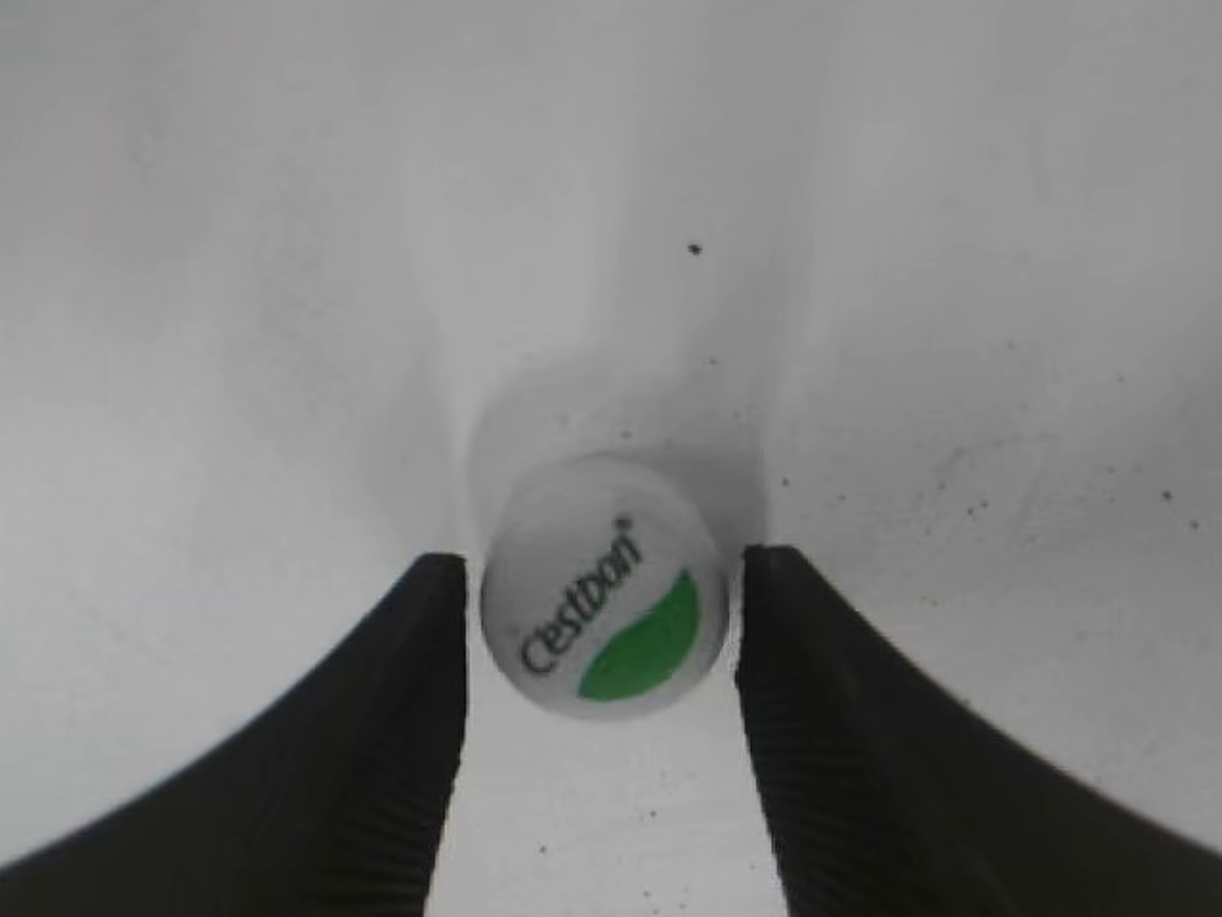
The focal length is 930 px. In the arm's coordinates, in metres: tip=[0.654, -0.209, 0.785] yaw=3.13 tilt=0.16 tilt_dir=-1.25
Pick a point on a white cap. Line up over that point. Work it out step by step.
White cap: pixel (606, 616)
Spot straight below the gripper: (606, 620)
Gap right in the picture: about 0.001 m
Gap up in the picture: about 0.006 m
Picture right, in the arm's axes = (cos(yaw), sin(yaw)) = (cos(3.13), sin(3.13)) = (-1.000, 0.012)
Picture up, in the arm's axes = (-sin(yaw), cos(yaw)) = (-0.012, -1.000)
Move = gap right * picture right + gap up * picture up = 0.001 * (-1.000, 0.012) + 0.006 * (-0.012, -1.000) = (-0.001, -0.006) m
Target = tip + move = (0.654, -0.209) + (-0.001, -0.006) = (0.653, -0.215) m
Distance to move = sqrt((-0.001)^2 + (-0.006)^2) = 0.006 m
Lined up before moving (within 0.02 m)? 0.006 < 0.02, so yes
